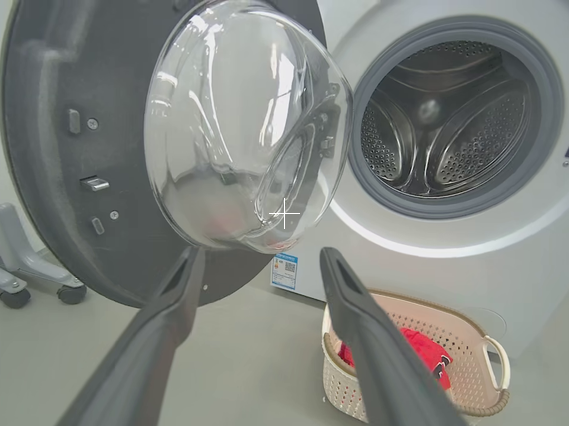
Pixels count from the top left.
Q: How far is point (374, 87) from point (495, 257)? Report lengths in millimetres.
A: About 391 millimetres, straight-line.
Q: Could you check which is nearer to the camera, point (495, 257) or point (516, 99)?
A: Pretty sure it's point (516, 99).
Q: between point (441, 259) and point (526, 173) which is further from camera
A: My answer is point (441, 259).
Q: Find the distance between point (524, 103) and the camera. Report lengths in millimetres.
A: Close to 483 millimetres.
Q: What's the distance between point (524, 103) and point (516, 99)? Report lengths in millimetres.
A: 14 millimetres
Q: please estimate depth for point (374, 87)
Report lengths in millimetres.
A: 528 millimetres or so.
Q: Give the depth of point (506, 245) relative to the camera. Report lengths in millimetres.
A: 548 millimetres from the camera.
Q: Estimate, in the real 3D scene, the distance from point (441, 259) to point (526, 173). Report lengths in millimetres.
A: About 206 millimetres, straight-line.
